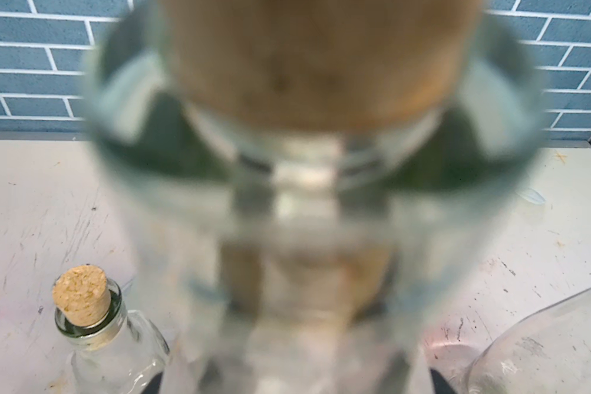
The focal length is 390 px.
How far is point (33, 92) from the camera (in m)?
0.587
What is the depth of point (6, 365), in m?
0.399
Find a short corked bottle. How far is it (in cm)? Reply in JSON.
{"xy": [118, 357], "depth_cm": 21.1}
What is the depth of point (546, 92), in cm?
67.0
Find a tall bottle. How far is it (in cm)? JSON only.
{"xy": [550, 372], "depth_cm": 28.1}
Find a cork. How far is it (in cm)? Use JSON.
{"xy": [82, 298], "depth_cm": 18.3}
